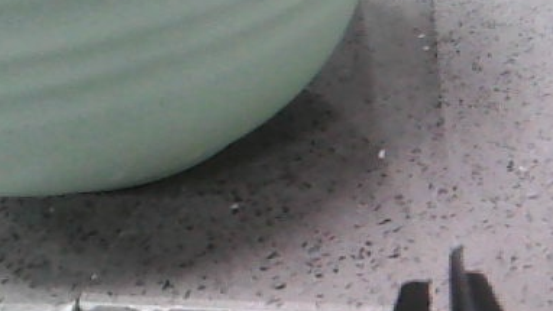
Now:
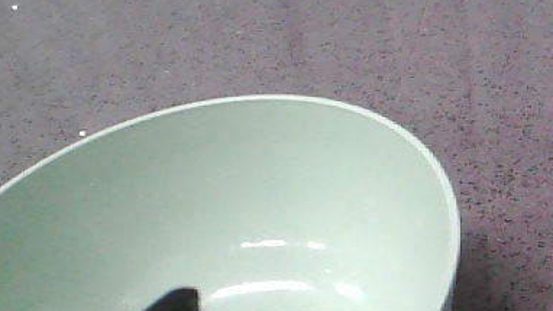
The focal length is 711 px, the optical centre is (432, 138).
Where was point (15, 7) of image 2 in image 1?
out of view
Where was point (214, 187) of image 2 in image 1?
out of view
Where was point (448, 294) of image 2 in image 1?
out of view
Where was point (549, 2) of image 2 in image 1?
out of view
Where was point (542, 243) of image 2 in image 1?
out of view
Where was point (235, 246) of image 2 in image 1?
out of view
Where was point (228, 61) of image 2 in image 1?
out of view
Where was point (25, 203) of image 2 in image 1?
out of view
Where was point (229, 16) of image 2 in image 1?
out of view
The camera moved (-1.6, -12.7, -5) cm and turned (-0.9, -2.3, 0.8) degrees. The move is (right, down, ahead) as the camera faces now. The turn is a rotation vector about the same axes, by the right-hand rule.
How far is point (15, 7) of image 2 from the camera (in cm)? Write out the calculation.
Match in image 1: out of view, so can't triangulate
Depth ≈ 67.5 cm
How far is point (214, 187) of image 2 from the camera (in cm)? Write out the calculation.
Match in image 1: out of view, so can't triangulate
Depth ≈ 34.5 cm
